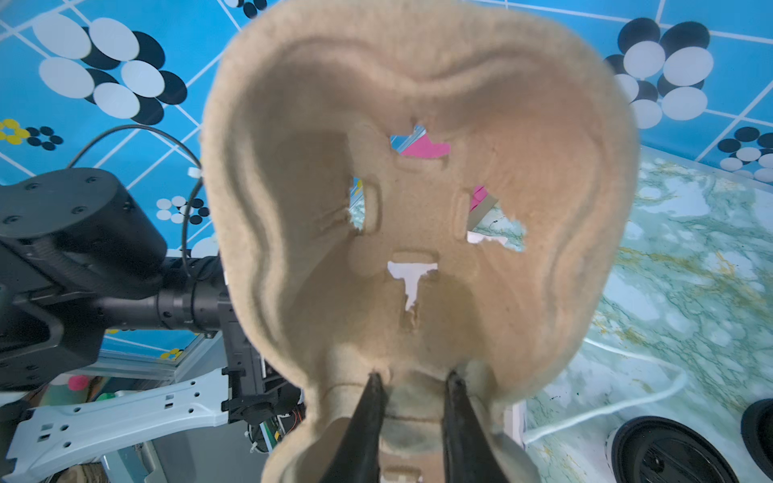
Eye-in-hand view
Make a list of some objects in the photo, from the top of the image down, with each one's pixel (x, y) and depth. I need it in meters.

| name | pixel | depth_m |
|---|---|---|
| white cable | [531, 436] | 0.372 |
| black round speaker | [646, 448] | 0.243 |

